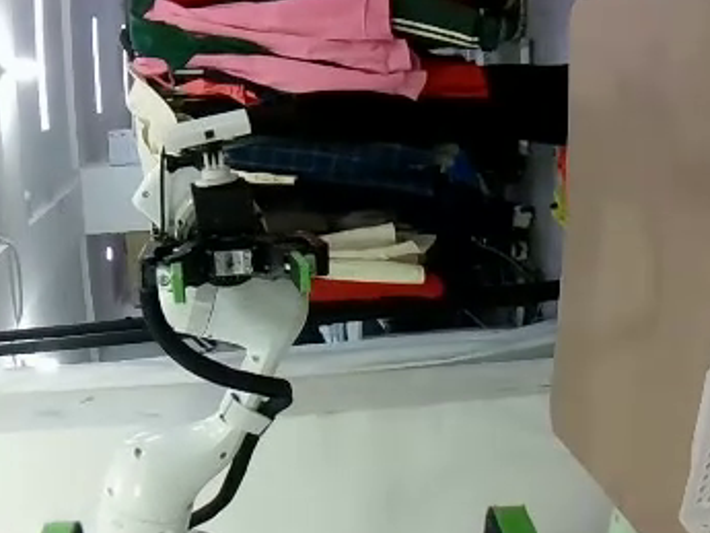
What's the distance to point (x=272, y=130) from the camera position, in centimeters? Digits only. 182.3
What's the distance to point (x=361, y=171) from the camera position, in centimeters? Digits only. 185.7
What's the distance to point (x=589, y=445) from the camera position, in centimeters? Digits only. 91.5
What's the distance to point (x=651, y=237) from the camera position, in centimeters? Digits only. 76.7
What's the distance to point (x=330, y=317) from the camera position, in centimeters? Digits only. 220.4
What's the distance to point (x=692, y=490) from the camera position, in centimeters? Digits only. 58.6
